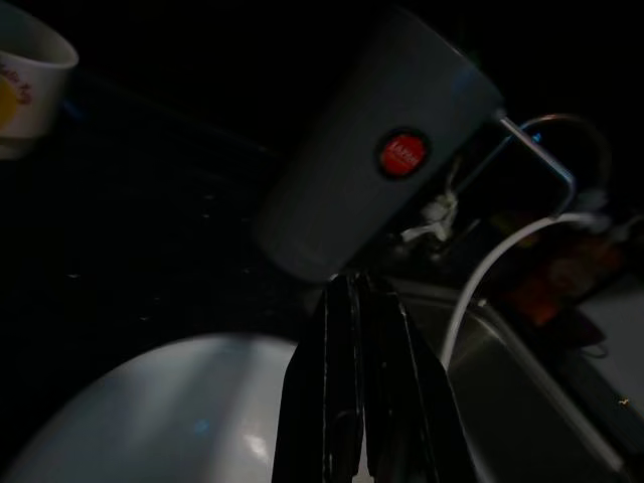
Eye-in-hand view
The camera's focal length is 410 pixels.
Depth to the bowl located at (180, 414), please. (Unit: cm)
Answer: 20.1 centimetres
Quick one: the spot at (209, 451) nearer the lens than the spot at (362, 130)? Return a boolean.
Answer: True
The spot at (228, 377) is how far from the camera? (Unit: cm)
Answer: 21.8 centimetres
